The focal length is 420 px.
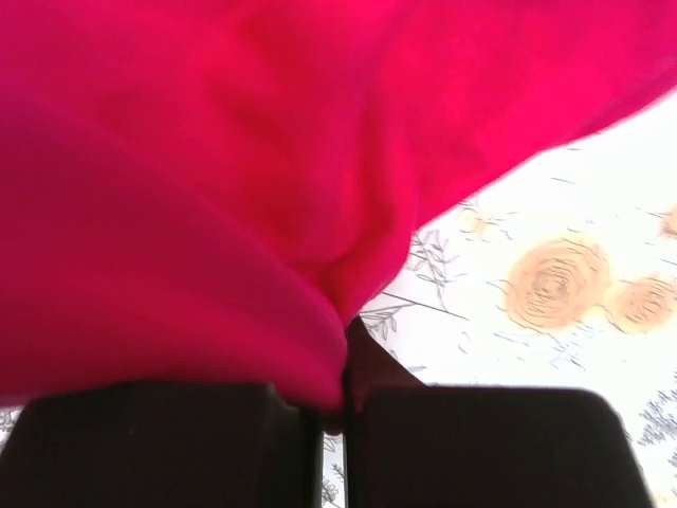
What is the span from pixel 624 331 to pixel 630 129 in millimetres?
85

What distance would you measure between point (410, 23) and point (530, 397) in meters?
0.130

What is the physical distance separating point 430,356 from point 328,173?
0.301 ft

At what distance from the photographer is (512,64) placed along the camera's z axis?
0.135 meters

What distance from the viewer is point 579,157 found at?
0.149 metres

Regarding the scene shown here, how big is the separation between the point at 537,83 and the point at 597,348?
11.6 cm

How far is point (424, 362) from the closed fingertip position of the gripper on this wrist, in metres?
0.056

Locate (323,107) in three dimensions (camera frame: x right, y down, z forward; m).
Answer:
(-0.005, -0.049, 0.135)

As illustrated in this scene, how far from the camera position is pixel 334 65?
0.131 metres

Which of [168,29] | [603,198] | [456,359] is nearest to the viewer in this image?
[168,29]

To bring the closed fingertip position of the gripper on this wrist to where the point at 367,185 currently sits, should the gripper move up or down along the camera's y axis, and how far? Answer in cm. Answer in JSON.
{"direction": "up", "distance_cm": 4.4}

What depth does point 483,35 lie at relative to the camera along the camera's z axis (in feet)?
0.436

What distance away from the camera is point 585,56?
134 millimetres

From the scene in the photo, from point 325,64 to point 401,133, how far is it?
0.033m

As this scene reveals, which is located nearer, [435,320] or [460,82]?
[460,82]

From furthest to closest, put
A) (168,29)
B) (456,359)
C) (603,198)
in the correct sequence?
(456,359) > (603,198) > (168,29)

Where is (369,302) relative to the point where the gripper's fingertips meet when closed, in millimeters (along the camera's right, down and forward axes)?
(14, -1, 20)

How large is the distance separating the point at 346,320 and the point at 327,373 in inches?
1.53

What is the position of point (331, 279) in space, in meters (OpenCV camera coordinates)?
(-0.003, 0.008, 0.147)

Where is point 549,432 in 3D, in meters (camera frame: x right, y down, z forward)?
(0.016, 0.013, 0.031)

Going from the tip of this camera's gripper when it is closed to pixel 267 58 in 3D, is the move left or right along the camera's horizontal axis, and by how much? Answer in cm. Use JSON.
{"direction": "left", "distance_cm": 2.1}

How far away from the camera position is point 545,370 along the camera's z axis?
183mm

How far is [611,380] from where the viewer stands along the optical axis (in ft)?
0.608

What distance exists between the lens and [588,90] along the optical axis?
0.137 metres

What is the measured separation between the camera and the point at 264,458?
0.038 meters

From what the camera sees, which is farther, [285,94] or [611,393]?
[611,393]

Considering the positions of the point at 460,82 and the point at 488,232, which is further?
the point at 488,232
